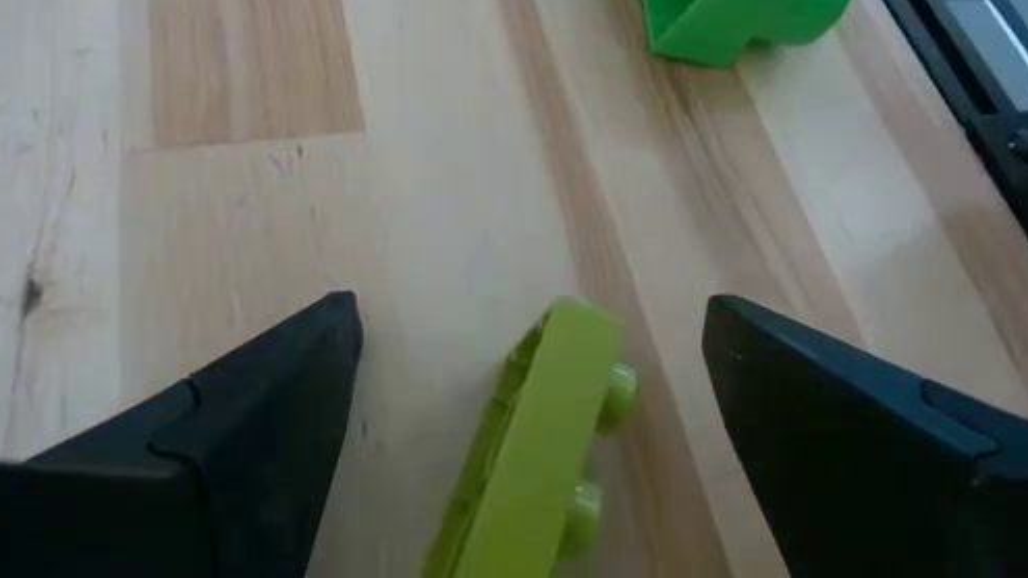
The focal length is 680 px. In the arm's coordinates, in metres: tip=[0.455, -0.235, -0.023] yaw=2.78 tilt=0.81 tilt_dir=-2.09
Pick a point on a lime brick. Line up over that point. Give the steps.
Lime brick: at (538, 441)
Spot straight below the gripper: (541, 327)
Gap right in the picture: about -0.004 m
Gap up in the picture: about -0.020 m
Picture right, in the arm's axes = (cos(yaw), sin(yaw)) = (cos(2.78), sin(2.78)) = (-0.935, 0.354)
Picture up, in the arm's axes = (-sin(yaw), cos(yaw)) = (-0.354, -0.935)
Move = gap right * picture right + gap up * picture up = -0.004 * (-0.935, 0.354) + (-0.020) * (-0.354, -0.935) = (0.011, 0.017) m
Goal = tip + move = (0.455, -0.235) + (0.011, 0.017) = (0.466, -0.218) m
Length of the move = sqrt(0.011^2 + 0.017^2) = 0.02025 m
Lined up before the move (within 0.02 m)? 0.02025 >= 0.02, so no
